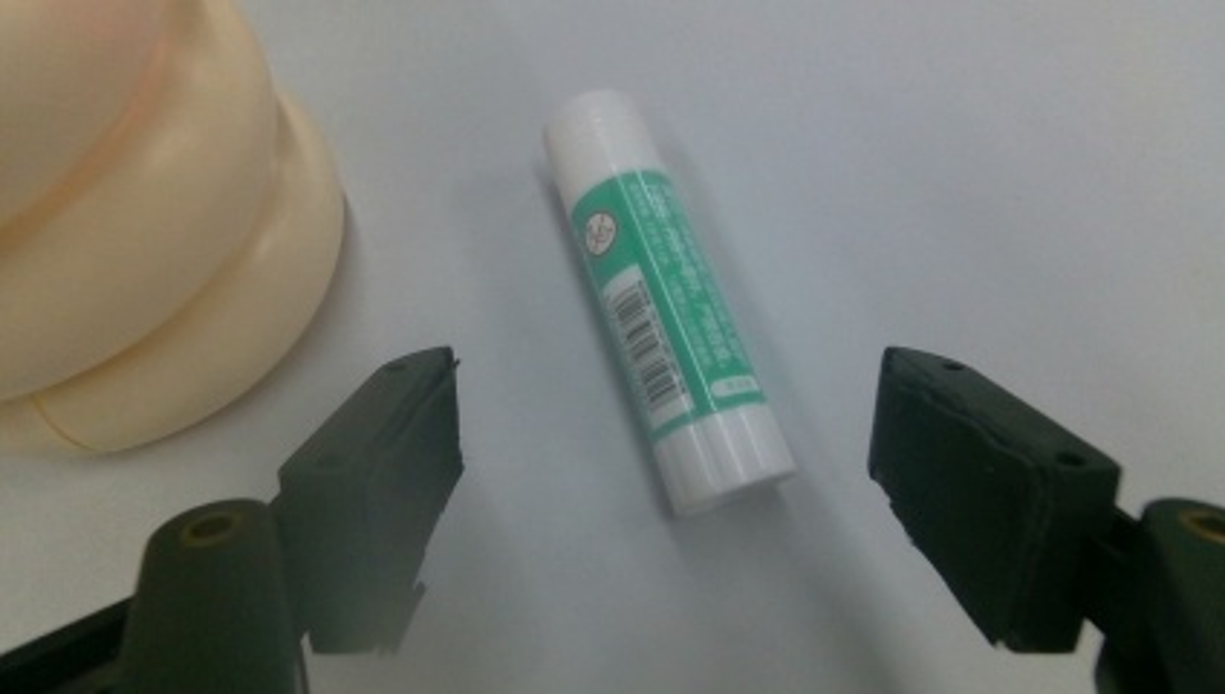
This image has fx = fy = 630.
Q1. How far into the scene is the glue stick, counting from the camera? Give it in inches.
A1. Close to 4.7 inches.

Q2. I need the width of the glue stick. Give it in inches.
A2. My estimate is 1.0 inches.

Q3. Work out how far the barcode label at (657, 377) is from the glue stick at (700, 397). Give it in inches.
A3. Around 0.4 inches, point to point.

